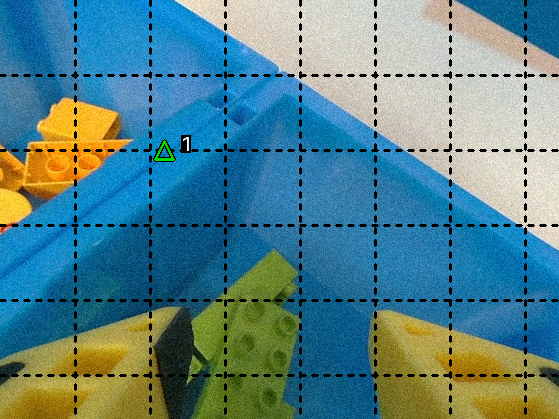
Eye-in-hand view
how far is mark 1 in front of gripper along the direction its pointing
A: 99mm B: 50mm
B: 50mm

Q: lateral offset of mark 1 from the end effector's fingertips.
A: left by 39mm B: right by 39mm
A: left by 39mm

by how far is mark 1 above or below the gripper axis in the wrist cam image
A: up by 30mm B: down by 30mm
A: up by 30mm

